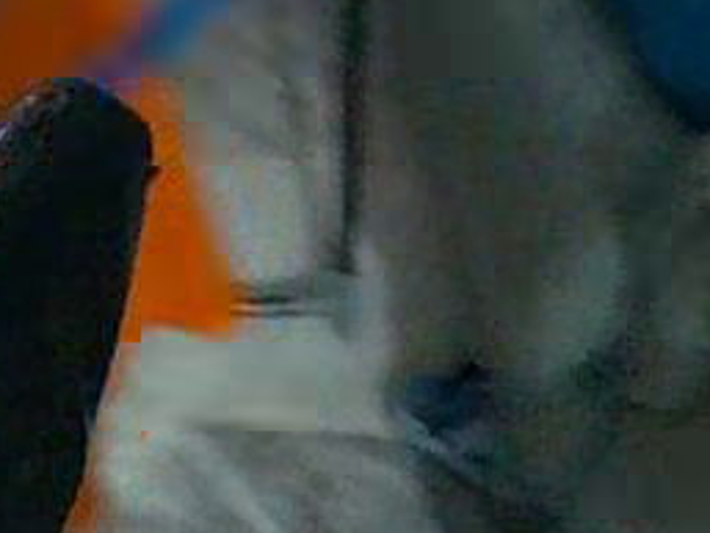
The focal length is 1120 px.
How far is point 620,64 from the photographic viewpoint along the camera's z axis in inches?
24.57

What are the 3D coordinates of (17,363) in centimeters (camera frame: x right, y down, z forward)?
(-2.2, 0.6, 7.4)

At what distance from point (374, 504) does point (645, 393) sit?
0.322 meters

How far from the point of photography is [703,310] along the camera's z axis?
54.5cm

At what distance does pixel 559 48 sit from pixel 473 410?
0.352m

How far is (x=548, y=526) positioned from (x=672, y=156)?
14.69 inches

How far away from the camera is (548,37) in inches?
26.50

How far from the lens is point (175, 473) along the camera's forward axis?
0.908m

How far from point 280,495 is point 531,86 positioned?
0.401 m

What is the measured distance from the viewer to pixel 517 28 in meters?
0.700

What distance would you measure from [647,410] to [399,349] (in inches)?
13.88

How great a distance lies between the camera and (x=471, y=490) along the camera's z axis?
3.024 feet

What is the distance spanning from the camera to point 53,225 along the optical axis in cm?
8.1

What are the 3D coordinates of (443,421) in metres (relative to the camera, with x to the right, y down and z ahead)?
(0.073, 0.122, 0.919)

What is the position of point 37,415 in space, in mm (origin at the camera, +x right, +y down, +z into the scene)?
(-21, 10, 78)

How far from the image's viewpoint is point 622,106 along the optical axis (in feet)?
2.005

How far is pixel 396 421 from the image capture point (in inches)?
37.10
